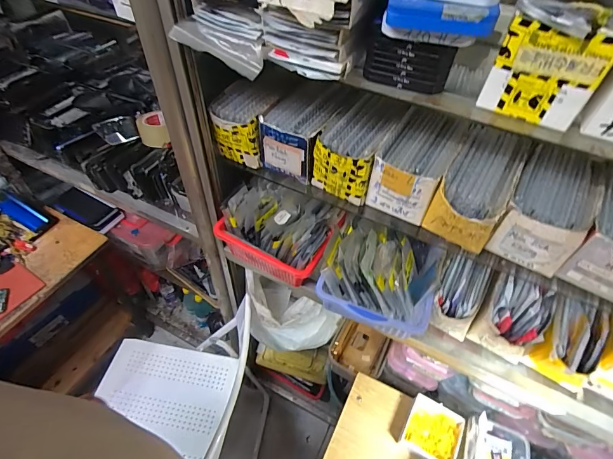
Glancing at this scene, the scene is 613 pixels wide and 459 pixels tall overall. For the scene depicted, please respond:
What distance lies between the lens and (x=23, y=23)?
3.239 ft

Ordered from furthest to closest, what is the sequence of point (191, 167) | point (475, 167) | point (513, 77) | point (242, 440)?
point (242, 440), point (191, 167), point (475, 167), point (513, 77)

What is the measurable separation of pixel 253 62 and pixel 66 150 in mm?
645

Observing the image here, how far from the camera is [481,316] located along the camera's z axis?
23.61 inches

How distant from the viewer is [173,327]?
1.442 meters

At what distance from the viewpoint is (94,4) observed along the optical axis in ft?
1.724

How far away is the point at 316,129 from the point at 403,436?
2.020 feet

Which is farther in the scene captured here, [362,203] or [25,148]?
[25,148]

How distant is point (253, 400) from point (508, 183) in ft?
4.910

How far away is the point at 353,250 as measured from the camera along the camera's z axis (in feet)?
2.067

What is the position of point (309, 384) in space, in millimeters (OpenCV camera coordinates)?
(10, 530, 1225)

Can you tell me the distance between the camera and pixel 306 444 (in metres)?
1.309

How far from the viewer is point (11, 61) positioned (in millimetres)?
897

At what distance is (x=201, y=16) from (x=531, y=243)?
500mm

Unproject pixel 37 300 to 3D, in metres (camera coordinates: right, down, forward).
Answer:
(-0.666, 0.175, 0.886)

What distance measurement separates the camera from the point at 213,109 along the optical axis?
560mm

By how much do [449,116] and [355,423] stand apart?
62.1 centimetres

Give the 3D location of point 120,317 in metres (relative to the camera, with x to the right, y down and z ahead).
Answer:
(-0.743, 0.351, 1.430)

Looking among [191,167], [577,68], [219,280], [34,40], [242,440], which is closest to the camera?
[577,68]

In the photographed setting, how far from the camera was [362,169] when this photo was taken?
1.669ft

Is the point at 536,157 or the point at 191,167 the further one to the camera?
the point at 191,167

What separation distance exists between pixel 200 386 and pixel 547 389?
87.2cm

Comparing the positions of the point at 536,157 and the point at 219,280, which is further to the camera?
the point at 219,280
